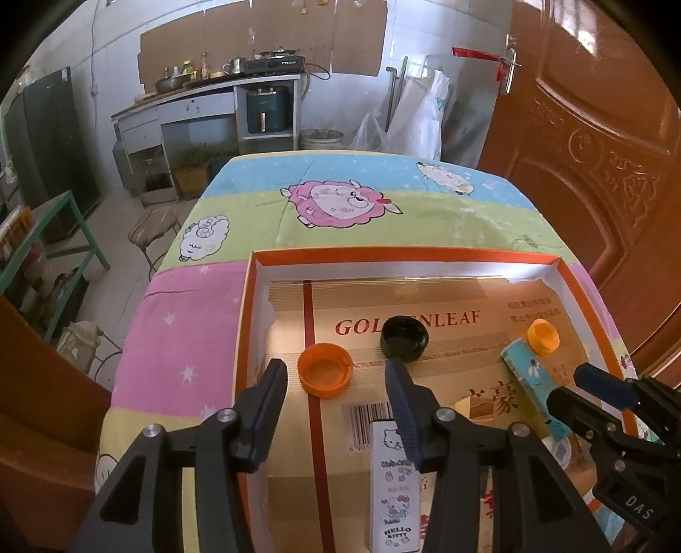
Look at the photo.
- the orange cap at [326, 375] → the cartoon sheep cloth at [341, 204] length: 198 millimeters.
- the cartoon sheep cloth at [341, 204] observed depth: 277 millimeters.
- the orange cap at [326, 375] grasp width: 31 millimeters.
